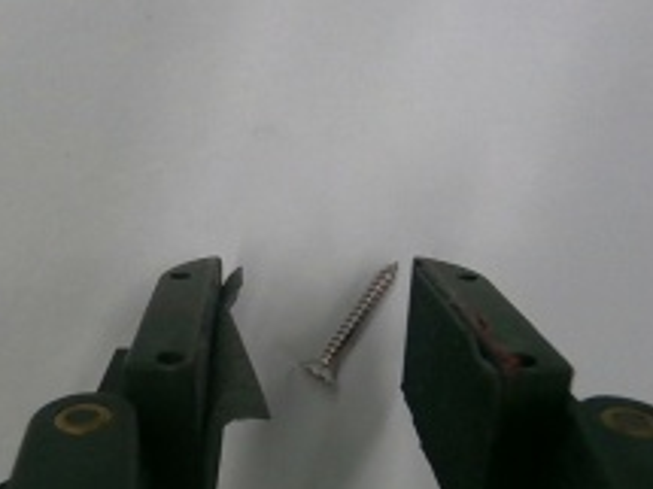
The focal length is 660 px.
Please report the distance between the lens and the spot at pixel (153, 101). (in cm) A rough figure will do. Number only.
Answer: 11
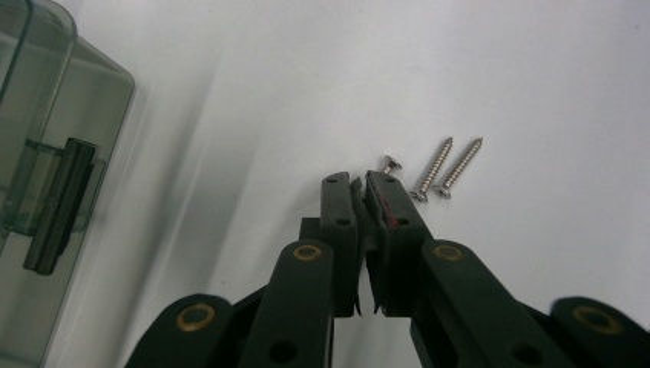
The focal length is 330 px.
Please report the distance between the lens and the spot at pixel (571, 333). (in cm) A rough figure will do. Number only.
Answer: 5
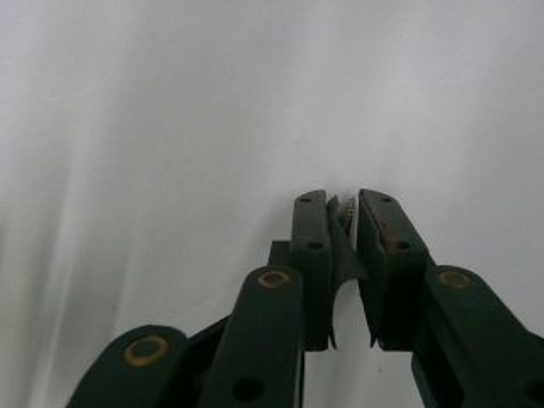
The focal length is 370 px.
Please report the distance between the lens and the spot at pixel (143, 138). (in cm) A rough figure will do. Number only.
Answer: 11
